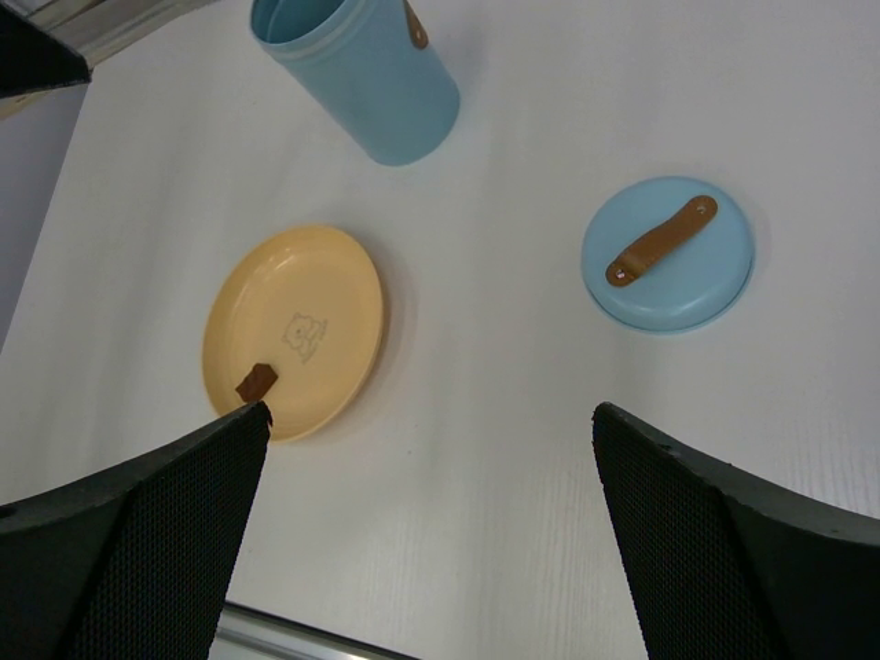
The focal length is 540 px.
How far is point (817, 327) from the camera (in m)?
0.32
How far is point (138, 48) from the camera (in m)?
0.78
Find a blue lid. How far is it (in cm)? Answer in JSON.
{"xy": [692, 285], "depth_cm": 33.7}
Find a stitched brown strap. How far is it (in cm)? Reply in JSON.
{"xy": [664, 239], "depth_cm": 33.8}
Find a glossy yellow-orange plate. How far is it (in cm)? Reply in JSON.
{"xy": [297, 308], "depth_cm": 49.8}
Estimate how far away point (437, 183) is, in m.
0.47
